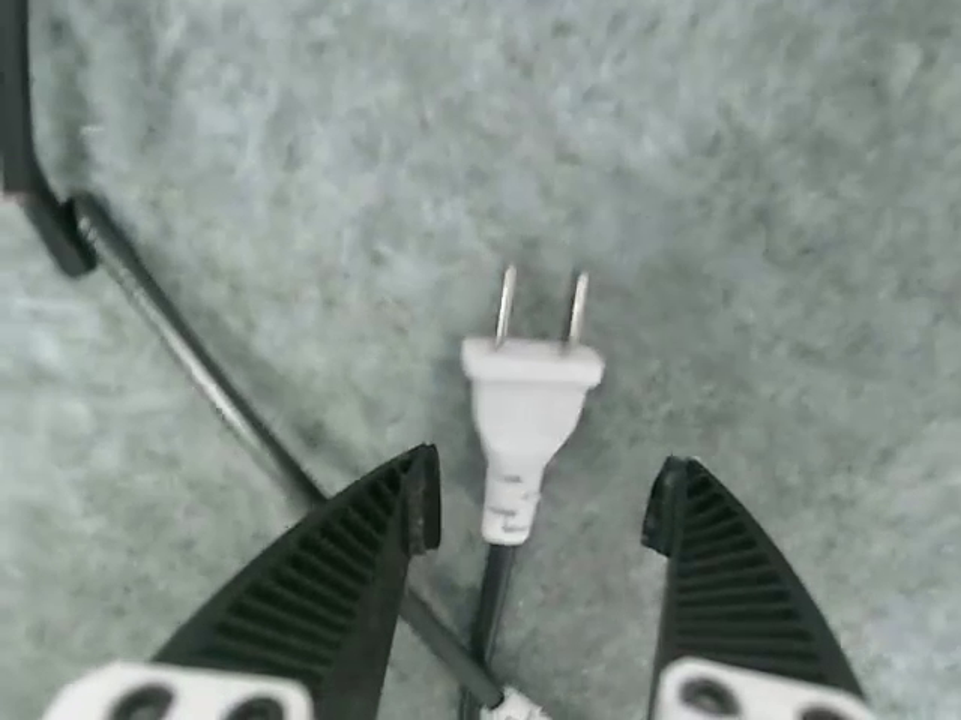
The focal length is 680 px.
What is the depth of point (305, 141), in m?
0.114
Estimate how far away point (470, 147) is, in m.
0.116
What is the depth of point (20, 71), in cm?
10.5
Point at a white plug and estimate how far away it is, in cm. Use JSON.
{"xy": [532, 383], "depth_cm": 12.7}
